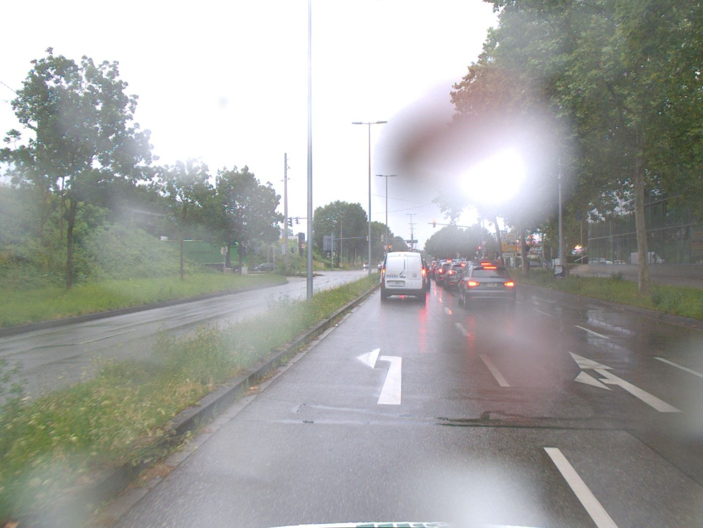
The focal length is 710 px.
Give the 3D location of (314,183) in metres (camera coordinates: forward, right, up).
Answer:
(19.80, -1.03, 2.14)

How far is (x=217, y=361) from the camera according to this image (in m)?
7.85

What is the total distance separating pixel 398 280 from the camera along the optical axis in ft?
87.0

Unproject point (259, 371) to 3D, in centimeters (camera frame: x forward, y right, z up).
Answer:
(847, -110, -121)

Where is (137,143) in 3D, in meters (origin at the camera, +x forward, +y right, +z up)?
(28.64, -8.56, 4.59)

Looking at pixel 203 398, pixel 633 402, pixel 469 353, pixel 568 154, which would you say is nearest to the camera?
pixel 203 398

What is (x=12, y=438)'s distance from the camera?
459 cm

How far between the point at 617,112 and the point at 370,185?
1846cm

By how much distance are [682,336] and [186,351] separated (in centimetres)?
1542

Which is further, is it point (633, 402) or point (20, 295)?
point (20, 295)

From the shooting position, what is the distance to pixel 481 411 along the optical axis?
283 inches

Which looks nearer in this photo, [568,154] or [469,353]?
[469,353]

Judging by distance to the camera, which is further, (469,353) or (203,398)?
(469,353)

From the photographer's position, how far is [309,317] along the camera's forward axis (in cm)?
1419

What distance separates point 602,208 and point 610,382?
40371 mm

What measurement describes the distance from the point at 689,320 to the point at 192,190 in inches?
1239

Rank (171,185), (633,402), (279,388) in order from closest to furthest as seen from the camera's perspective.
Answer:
(633,402) → (279,388) → (171,185)

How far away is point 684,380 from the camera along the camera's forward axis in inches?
357

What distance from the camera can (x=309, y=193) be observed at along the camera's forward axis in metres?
19.6

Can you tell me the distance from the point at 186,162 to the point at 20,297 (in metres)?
21.0

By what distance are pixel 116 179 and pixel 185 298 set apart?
565 cm

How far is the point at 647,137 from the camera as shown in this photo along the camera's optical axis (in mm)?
23393

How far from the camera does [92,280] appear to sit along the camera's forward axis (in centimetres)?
3536
